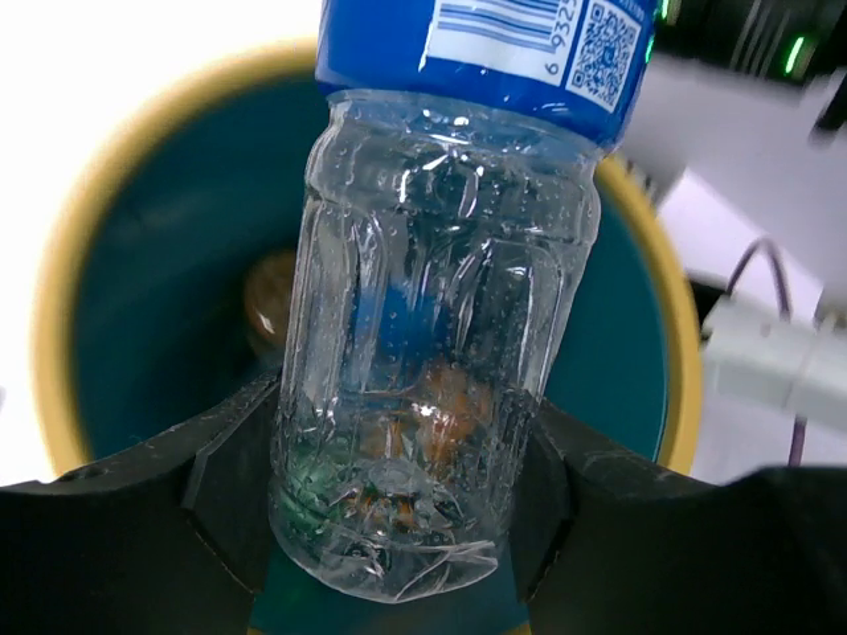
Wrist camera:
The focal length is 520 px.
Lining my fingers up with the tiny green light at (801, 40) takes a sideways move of seventeen centimetres to the right.
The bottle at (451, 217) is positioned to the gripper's right.
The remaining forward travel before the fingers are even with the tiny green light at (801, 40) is fifteen centimetres.
